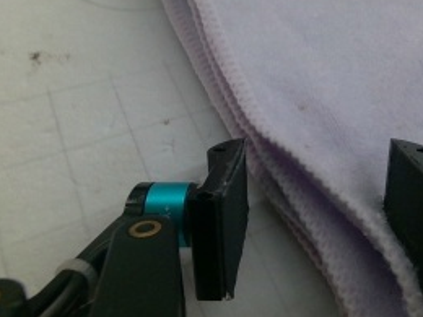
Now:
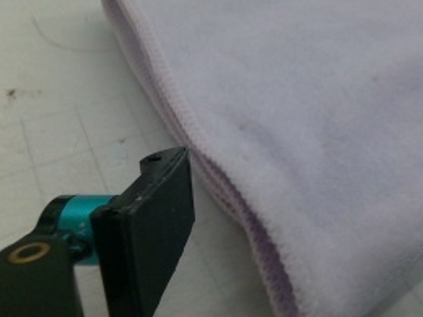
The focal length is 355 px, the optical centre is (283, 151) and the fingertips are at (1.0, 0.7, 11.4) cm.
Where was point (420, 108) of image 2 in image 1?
out of view
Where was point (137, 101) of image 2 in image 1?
[181, 74]
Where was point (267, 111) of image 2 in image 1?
[331, 88]
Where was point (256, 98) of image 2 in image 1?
[317, 71]
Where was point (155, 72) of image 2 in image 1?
[206, 32]
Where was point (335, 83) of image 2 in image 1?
[409, 55]
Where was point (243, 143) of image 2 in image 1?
[303, 128]
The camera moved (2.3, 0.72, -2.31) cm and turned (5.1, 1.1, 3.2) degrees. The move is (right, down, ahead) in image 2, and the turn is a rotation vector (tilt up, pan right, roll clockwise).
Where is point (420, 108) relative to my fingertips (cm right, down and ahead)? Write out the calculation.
In image 1: out of view, so can't triangulate
Depth by eye ≈ 17.7 cm
Right of the camera = (x − centre x) × depth ÷ focal length = (420 − 283) × 17.7 ÷ 355 = 6.8 cm
Down from the camera = (y − centre y) × depth ÷ focal length = (108 − 151) × 17.7 ÷ 355 = -2.1 cm
From the fingertips = (right, down, depth) − fingertips = (6.8, -2.1, 17.7) − (1.0, 0.7, 11.4) = (5.8, -2.8, 6.3) cm
Is that point where the fingertips would close? no
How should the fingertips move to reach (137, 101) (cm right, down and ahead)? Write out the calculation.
In image 1: (181, 74)
Lens distortion: small
With the camera's turn undone = (181, 74) rotated by (-5.1, -1.1, -3.2) degrees = (172, 112)
Parallax in x = 172 − 137 = 35 px
Pixels from centre = 172 − 283 = -111 px
Depth = (focal length × move right − pixels from centre × move ahead) ÷ parallax = (355 × 2.3 − (-111) × (-2.31)) ÷ 35 = (816.5 − 256.41) ÷ 35 = 560.09 ÷ 35 = 16.0 cm
Right of the camera = (x − centre x) × depth ÷ focal length = (137 − 283) × 16.0 ÷ 355 = -6.6 cm
Down from the camera = (y − centre y) × depth ÷ focal length = (101 − 151) × 16.0 ÷ 355 = -2.3 cm
From the fingertips = (right, down, depth) − fingertips = (-6.6, -2.3, 16.0) − (1.0, 0.7, 11.4) = (-7.6, -3.0, 4.6) cm
Is that point where the fingertips would close? no
